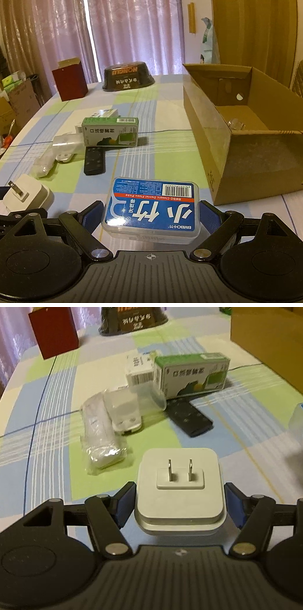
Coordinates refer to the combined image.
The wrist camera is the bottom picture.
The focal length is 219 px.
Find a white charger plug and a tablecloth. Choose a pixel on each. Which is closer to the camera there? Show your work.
White charger plug: at (180, 489), depth ≈ 13.1 cm
Tablecloth: at (49, 410), depth ≈ 33.8 cm
Depths: 13.1 < 33.8
Closer: white charger plug
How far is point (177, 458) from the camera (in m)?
0.150
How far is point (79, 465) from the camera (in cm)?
25.5
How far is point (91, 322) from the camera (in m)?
1.305
